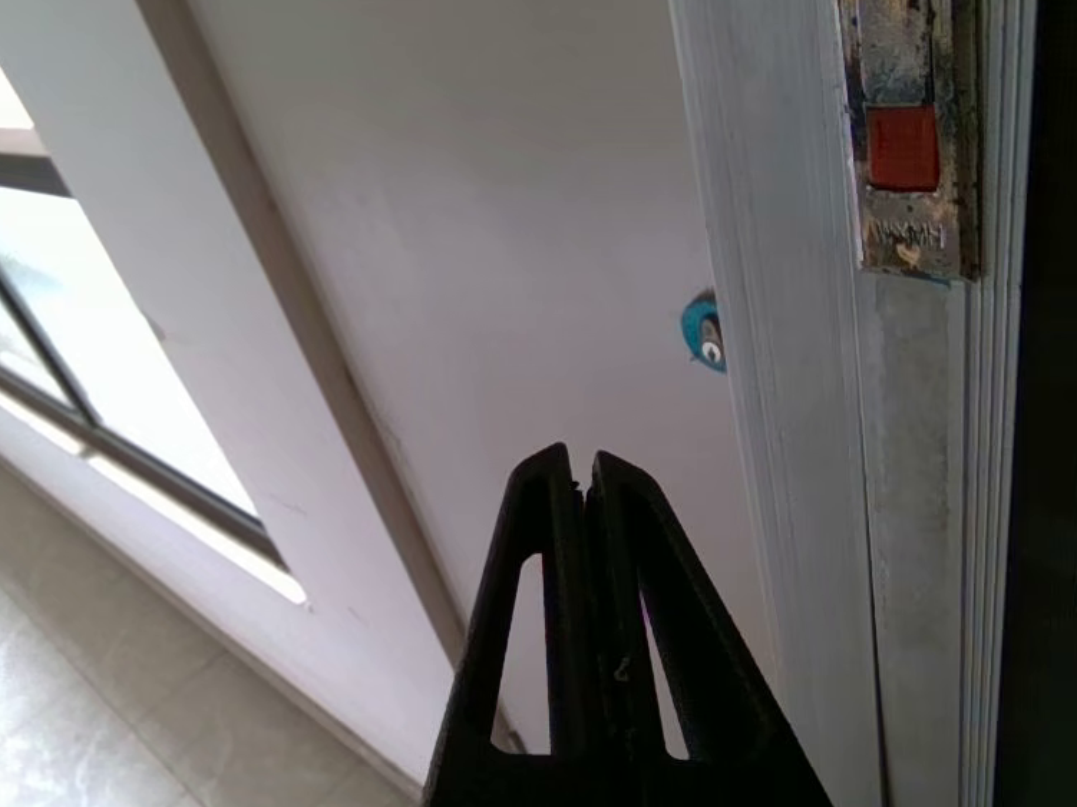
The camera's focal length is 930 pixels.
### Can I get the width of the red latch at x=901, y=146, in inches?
0.5 inches

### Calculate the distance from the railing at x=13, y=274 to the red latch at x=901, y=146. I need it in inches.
81.6 inches

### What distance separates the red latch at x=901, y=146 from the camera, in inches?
6.9 inches

